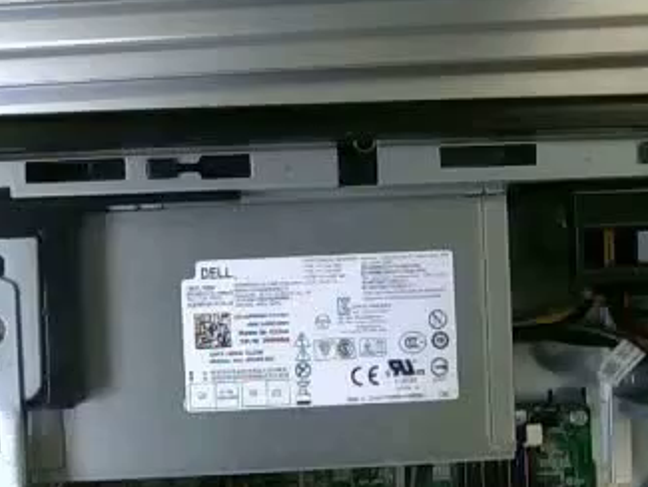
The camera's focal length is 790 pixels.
Q: quick check: the point at (2, 462) or the point at (517, 414) closer to cam? Tell me briefly.
A: The point at (2, 462).
Q: Work out how far the point at (244, 428) is from the camera's viewpoint. Measure in millimeters. No need to be exact. Tell me briefly.
A: Around 219 mm.
Q: The point at (639, 308) closer than the point at (439, 144)?
A: Nope.
Q: how far away is the point at (411, 184) from the camera in this shot
Measure in millimeters. No need to be exact. Answer in a sentence.
A: It's about 223 mm away.
Q: What's the camera's distance to the point at (529, 458) in millimeters? No need to be exact. Tell me briefly.
A: Depth: 376 mm.
Q: Could you tell me how far apart the point at (244, 428) and the point at (517, 414) really are in millimeters? No need to be exact. Tell me briefly.
A: Approximately 196 mm.
